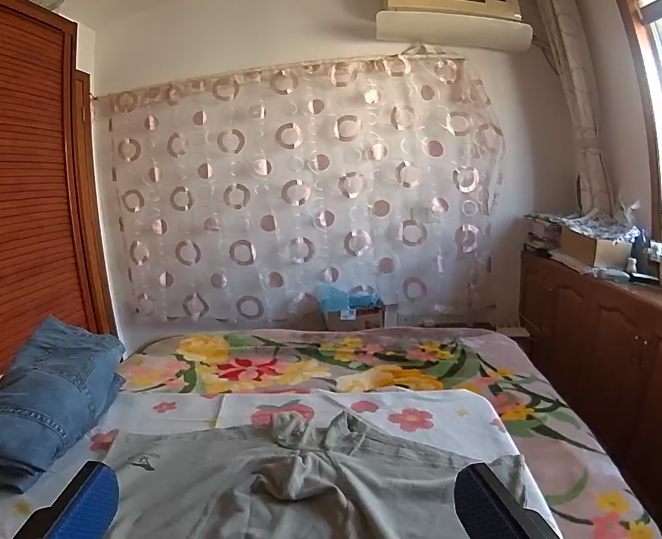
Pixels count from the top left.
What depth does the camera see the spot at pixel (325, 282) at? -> Around 2.2 m
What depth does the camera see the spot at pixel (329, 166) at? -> Around 2.2 m
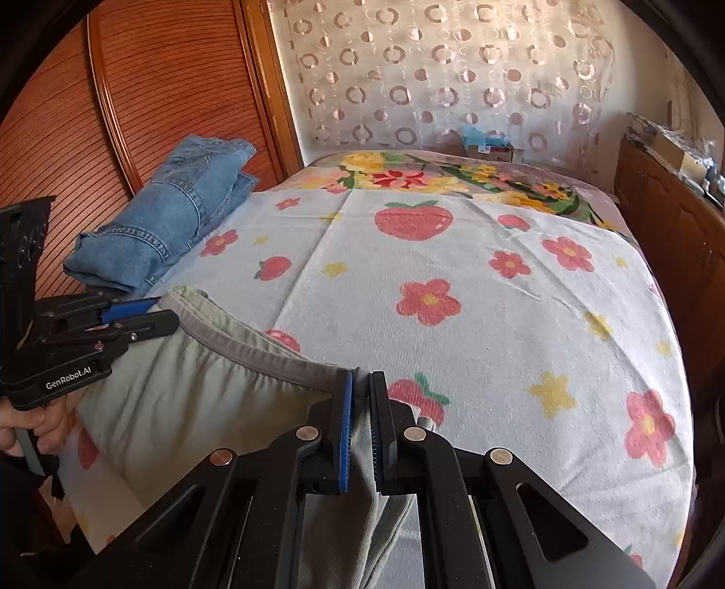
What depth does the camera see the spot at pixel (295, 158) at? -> Around 2.0 m
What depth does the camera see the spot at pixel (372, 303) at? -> Around 0.2 m
